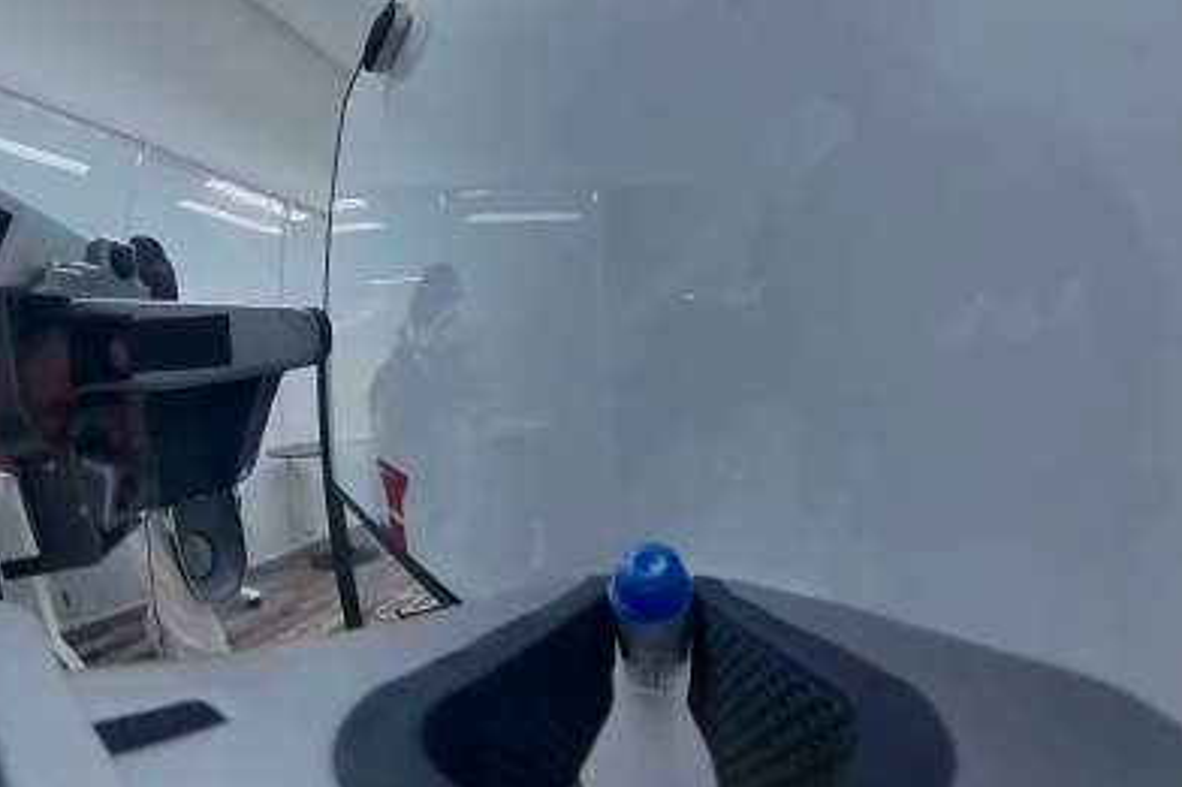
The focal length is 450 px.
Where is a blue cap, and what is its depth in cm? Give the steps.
Pixel: (649, 586)
Edge pixels: (613, 583), (692, 583)
Size in pixels = 692 - 613 = 79 px
True size ≈ 1.7 cm
Depth = focal length * true size / size in pixels = 450 * 1.7 / 79 = 9.7 cm
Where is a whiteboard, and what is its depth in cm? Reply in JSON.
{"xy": [815, 212], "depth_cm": 14.0}
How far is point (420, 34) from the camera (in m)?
0.469
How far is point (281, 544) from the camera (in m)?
2.536
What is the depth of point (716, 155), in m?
0.168
